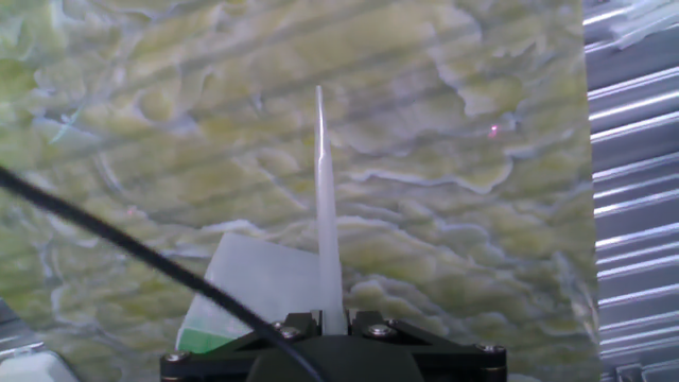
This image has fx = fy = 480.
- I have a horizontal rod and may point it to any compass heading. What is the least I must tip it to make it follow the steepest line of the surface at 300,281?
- 89 deg.
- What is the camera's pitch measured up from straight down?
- 32 deg.
